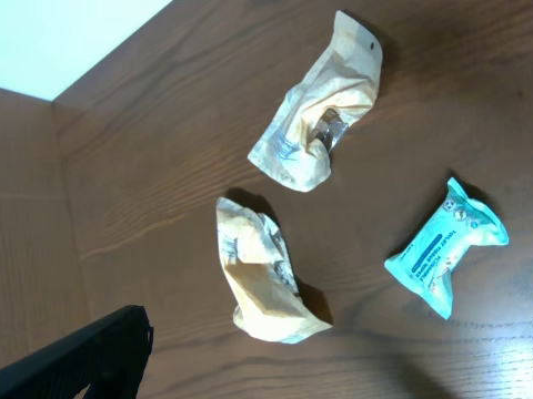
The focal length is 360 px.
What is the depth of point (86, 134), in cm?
69.2
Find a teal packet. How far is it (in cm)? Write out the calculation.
Location: (446, 248)
Opposite edges: (414, 292), (485, 202)
Size in pixels = √((485 - 414)² + (292 - 202)²) = 115 px
True size ≈ 11.4 cm
Depth = focal length × true size / size in pixels = 360 × 11.4 / 115 = 35.7 cm
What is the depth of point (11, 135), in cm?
66.3
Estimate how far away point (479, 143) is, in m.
0.38
